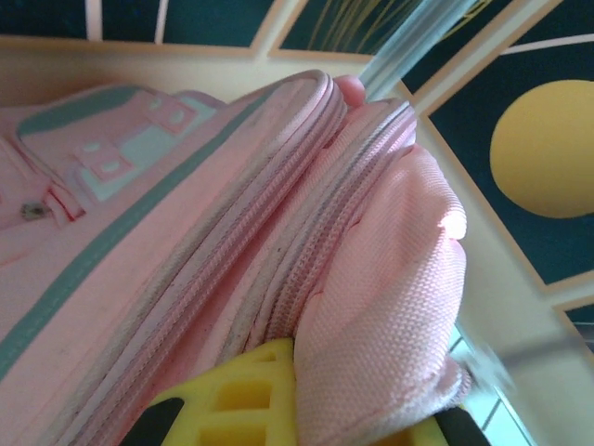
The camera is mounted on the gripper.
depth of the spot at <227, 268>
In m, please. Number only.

0.091

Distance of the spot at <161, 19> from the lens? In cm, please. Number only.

31.4

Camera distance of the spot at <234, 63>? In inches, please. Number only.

16.3

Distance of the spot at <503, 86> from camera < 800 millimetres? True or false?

True

